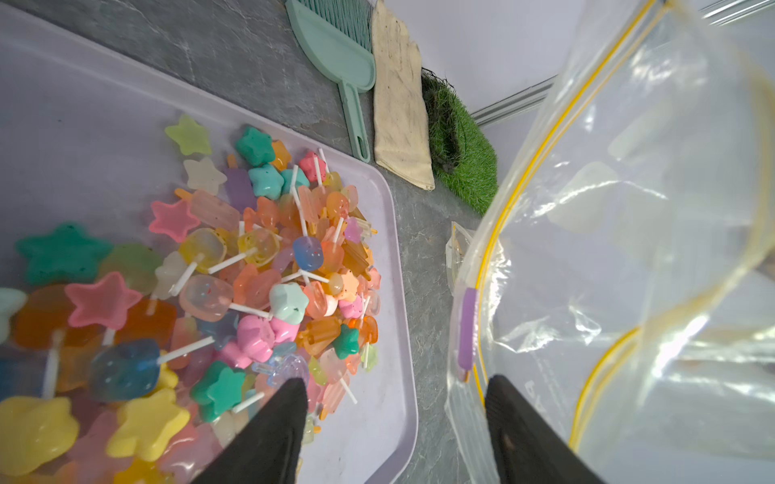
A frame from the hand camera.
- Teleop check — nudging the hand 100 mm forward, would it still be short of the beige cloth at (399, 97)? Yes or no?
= Yes.
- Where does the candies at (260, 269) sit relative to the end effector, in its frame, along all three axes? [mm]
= 76 left, then 1 up, then 73 forward
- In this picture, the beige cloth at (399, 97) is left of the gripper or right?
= right
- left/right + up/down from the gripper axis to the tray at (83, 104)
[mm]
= 138 left, then 83 up
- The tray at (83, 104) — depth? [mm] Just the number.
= 122
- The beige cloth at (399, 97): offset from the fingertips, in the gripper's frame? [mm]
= 13 right, then 81 up, then 354 forward
